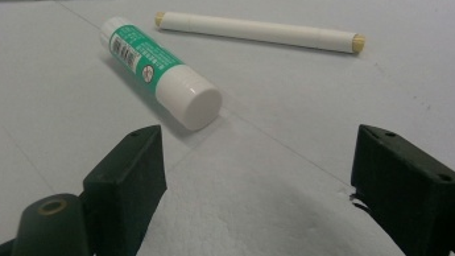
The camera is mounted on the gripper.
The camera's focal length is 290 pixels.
I'm curious how wide the glue stick at <185, 93> is. Give it in cm. Answer: about 2.1 centimeters
